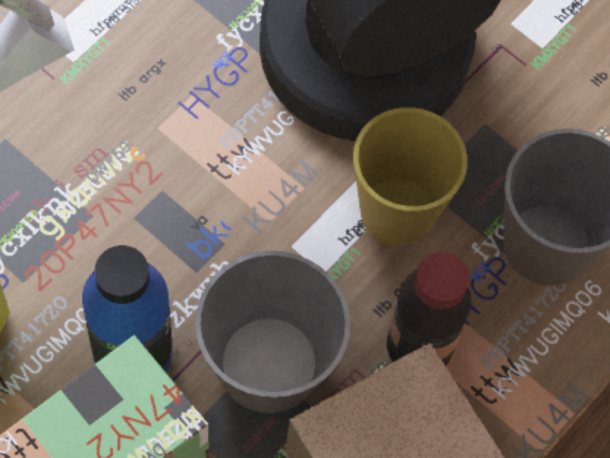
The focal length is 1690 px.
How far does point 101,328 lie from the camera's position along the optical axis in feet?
3.145

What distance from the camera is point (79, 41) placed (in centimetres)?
114.3

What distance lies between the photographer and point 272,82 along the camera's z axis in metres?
1.123

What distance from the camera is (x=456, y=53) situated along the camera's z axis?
111.3cm

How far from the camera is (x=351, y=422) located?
3.200ft

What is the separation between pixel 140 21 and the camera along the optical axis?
3.778ft

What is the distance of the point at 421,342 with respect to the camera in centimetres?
100.6

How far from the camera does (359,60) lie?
1.019 m

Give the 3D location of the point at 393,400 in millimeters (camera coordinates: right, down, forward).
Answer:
(51, 99, 982)

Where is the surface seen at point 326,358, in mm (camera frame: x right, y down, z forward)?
(13, 79, 1025)

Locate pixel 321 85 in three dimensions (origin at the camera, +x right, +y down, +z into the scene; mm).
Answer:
(11, -93, 1099)

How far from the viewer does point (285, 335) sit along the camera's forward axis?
1.064m
